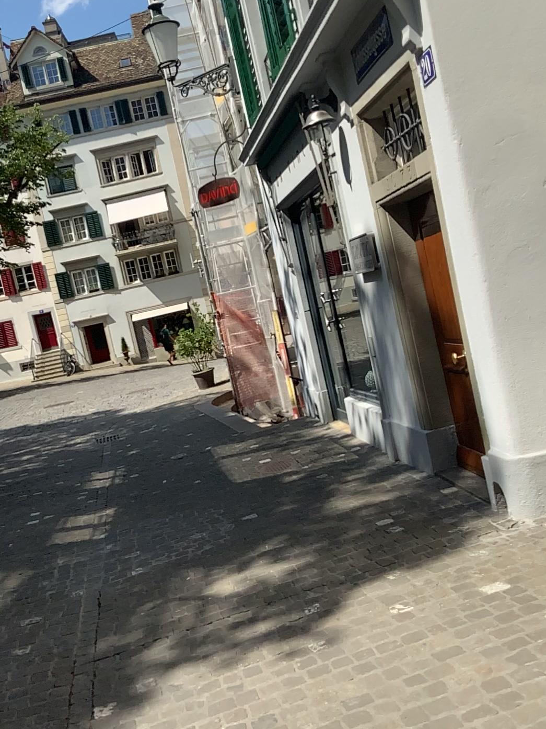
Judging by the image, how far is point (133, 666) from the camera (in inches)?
144

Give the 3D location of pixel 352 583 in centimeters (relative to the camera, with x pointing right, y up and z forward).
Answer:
(38, -105, 399)

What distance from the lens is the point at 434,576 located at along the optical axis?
3.81m

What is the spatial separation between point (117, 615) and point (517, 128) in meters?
3.25

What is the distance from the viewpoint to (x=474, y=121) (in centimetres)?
422

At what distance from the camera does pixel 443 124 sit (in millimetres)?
4205

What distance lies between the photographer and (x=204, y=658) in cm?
356

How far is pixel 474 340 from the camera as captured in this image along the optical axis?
14.3 feet

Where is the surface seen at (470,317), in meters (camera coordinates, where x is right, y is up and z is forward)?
(1.03, 0.25, 4.37)

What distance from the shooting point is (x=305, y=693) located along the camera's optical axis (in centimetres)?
299

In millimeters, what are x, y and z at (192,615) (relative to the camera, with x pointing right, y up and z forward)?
(-403, -1253, 4137)

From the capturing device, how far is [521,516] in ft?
14.3

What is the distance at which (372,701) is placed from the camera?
110 inches

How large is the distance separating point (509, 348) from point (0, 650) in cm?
304
